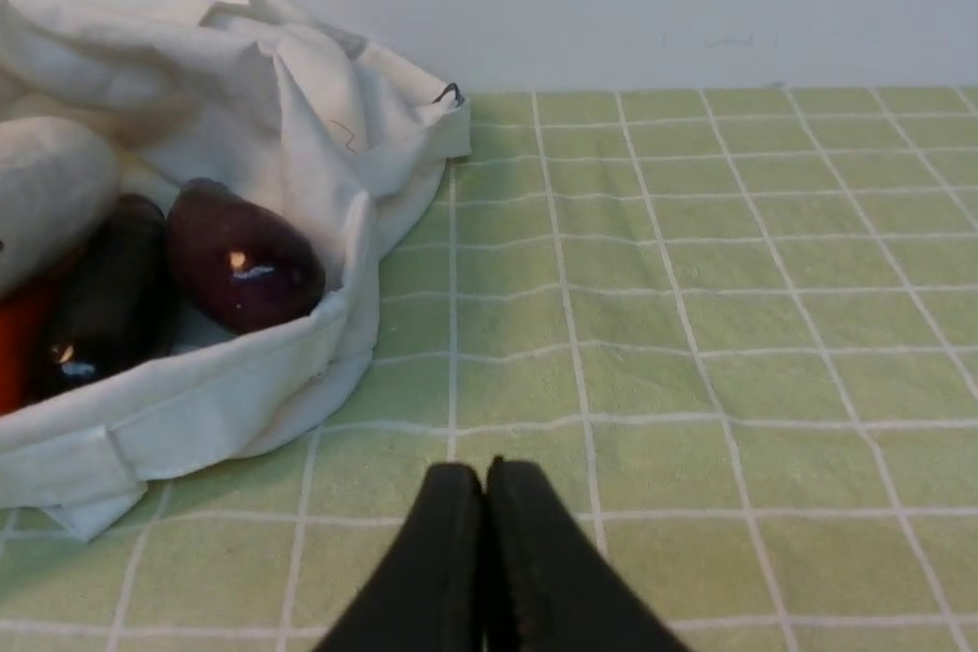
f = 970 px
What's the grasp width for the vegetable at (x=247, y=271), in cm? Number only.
5.8
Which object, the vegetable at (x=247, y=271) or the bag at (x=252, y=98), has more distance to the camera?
bag
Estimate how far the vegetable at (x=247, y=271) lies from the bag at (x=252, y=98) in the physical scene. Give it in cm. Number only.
11.0
